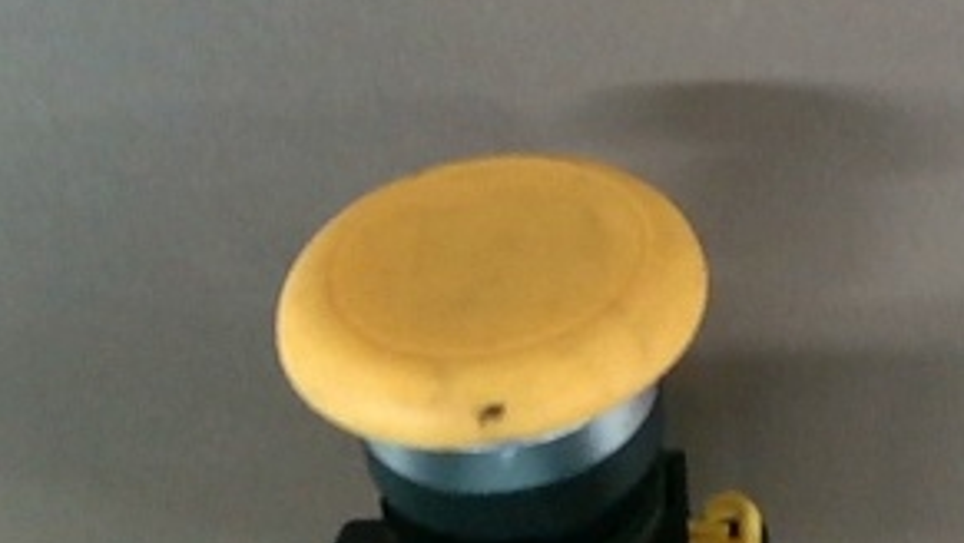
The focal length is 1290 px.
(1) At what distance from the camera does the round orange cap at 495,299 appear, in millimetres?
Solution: 116 millimetres
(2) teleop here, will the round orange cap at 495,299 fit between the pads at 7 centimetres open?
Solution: Yes
